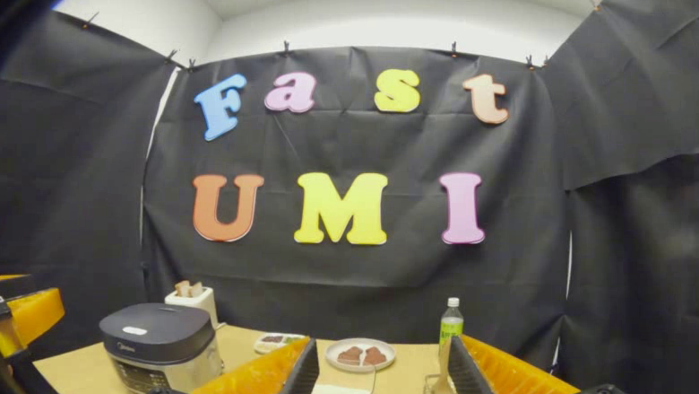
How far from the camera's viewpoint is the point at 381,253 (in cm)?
104.7

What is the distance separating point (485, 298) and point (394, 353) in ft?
1.488

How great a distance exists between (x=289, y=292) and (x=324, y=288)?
141mm

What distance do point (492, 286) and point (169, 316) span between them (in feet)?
3.408

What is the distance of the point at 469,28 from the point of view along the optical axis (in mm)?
1296

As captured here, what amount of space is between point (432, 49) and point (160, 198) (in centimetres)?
144.9

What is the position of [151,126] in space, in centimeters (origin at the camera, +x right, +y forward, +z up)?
(-89.9, 102.8, 38.4)

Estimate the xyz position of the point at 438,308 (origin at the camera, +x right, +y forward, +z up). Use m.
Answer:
(0.326, 0.952, -0.464)

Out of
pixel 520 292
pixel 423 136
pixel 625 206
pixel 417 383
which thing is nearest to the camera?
pixel 417 383

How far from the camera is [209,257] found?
1.007 m

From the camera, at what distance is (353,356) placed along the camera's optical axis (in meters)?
0.696

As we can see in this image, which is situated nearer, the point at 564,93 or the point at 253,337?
the point at 253,337

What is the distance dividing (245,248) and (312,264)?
0.891ft

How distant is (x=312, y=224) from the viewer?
1.105 m

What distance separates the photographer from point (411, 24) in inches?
52.43

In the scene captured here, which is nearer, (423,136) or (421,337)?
(421,337)

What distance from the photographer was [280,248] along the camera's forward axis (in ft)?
3.537

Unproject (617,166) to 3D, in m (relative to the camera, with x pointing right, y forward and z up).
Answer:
(0.866, 0.629, 0.154)

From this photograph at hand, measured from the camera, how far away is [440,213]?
104.6 cm

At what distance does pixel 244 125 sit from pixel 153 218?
577mm

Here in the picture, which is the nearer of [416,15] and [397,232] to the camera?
[397,232]

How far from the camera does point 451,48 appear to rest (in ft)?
4.069

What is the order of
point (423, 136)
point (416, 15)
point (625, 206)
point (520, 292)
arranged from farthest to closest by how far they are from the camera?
point (416, 15) > point (423, 136) > point (520, 292) > point (625, 206)
